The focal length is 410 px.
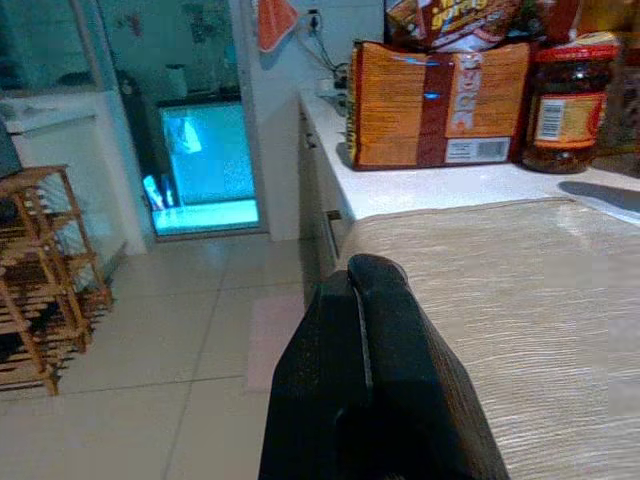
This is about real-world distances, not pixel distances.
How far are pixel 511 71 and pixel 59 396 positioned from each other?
1.36 meters

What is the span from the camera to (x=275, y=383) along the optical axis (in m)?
0.07

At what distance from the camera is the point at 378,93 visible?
1.298 feet

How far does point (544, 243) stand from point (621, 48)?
27.0 centimetres

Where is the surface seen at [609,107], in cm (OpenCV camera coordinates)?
(28.5, -12.8, 40.2)

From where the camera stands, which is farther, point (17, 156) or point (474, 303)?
point (17, 156)

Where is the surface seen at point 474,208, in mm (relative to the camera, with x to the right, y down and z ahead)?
(114, -21, 307)

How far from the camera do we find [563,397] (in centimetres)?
13.6

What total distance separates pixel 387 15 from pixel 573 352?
36.9 cm

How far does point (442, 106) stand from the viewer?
0.40m

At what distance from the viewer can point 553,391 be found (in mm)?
139

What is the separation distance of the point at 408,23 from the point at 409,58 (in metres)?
0.04

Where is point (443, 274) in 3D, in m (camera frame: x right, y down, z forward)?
(0.064, 0.020, 0.217)

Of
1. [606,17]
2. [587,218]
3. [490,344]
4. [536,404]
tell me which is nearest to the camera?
[536,404]

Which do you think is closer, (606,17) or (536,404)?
(536,404)

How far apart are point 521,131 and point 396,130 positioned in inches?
5.02

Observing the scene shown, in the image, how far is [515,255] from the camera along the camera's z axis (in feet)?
0.76

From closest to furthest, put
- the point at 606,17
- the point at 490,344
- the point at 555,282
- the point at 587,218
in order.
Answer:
the point at 490,344 < the point at 555,282 < the point at 587,218 < the point at 606,17

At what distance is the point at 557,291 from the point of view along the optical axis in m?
0.20

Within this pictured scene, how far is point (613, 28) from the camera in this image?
38.9 centimetres

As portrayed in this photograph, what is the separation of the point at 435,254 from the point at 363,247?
4.8 centimetres

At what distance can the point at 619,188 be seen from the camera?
0.34 meters
